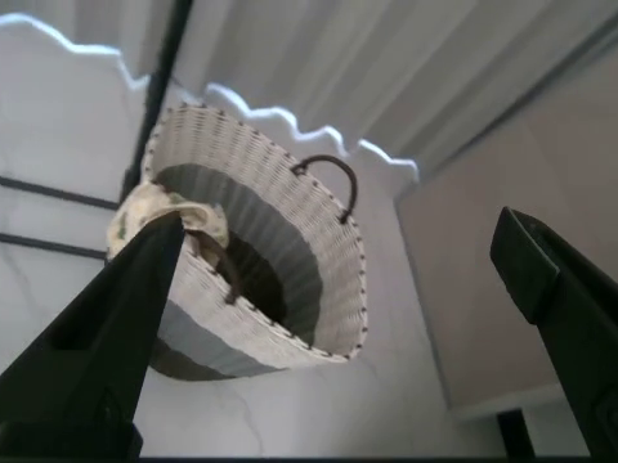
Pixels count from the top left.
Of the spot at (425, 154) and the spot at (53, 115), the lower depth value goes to the spot at (53, 115).
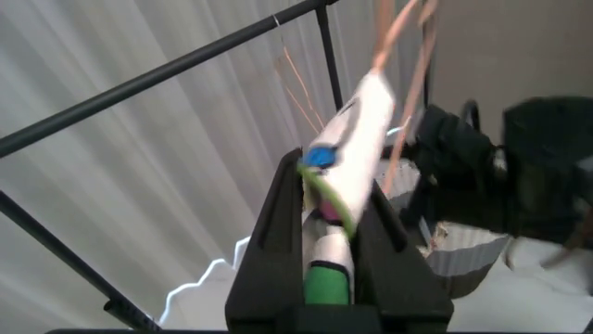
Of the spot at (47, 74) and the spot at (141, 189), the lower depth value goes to the spot at (47, 74).
